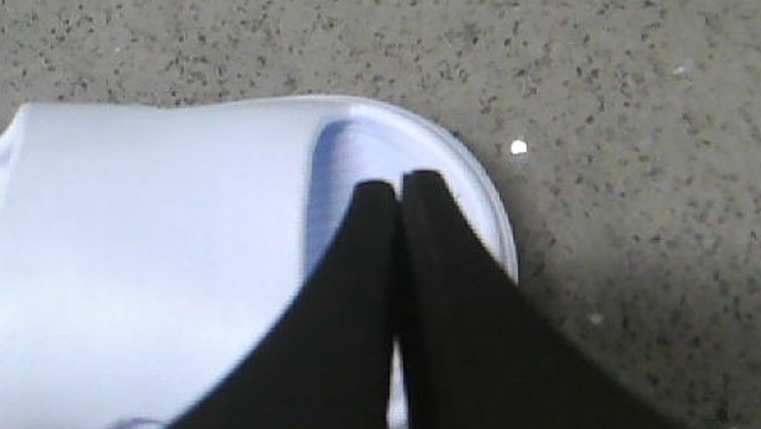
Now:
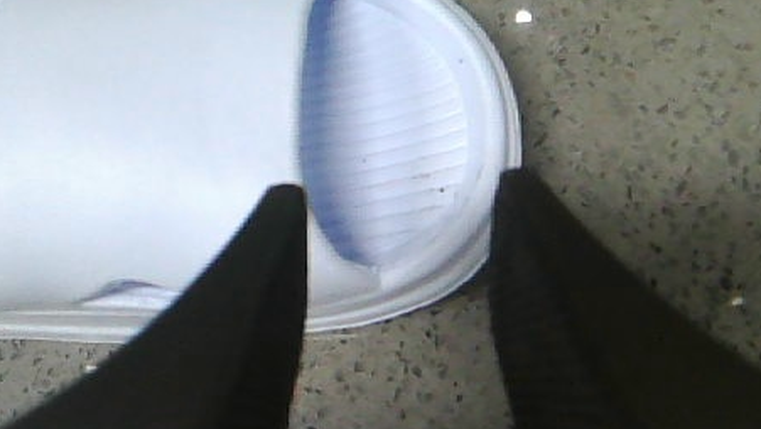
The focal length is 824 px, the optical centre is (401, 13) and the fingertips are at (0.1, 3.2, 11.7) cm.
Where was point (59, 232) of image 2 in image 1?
[73, 369]
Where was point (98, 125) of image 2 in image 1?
[112, 263]
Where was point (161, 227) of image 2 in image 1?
[169, 364]
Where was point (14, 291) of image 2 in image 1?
[27, 427]
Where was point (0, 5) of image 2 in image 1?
[22, 147]
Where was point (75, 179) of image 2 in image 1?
[88, 317]
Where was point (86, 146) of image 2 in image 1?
[100, 283]
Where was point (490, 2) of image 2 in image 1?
[486, 133]
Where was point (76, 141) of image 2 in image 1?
[91, 278]
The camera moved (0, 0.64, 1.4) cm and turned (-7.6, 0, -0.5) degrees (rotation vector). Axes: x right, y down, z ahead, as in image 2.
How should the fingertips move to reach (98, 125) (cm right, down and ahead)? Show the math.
Match in image 1: (112, 263)
Lens distortion: small
With the camera's turn undone = (112, 263) rotated by (7.6, 0, 0.5) degrees = (119, 145)
Disparity in x = 119 - 98 = 21 px
Pixels from centre = 119 - 401 = -282 px
Depth = (focal length × move right - pixels from centre × move ahead) / disparity = (824 × 0 - (-282) × 1.4) / 21 = (0 - (-394.8)) / 21 = 394.8 / 21 = 18.8 cm
Right of the camera = (x - centre x) × depth / focal length = (98 - 401) × 18.8 / 824 = -6.9 cm
Down from the camera = (y - centre y) × depth / focal length = (125 - 13) × 18.8 / 824 = 2.6 cm
From the fingertips = (right, down, depth) - fingertips = (-6.9, 2.6, 18.8) - (0.1, 3.2, 11.7) = (-7.0, -0.6, 7.1) cm
Between the fingers? no
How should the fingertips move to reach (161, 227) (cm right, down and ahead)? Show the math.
Match in image 1: (169, 364)
Lens distortion: small, but there's too little parallax to triangulate reliably
Depth by eye ≈ 17.9 cm
Right of the camera = (x - centre x) × depth / focal length = (161 - 401) × 17.9 / 824 = -5.2 cm
Down from the camera = (y - centre y) × depth / focal length = (227 - 13) × 17.9 / 824 = 4.6 cm
From the fingertips = (right, down, depth) - fingertips = (-5.2, 4.6, 17.9) - (0.1, 3.2, 11.7) = (-5.3, 1.4, 6.2) cm
Between the fingers? no
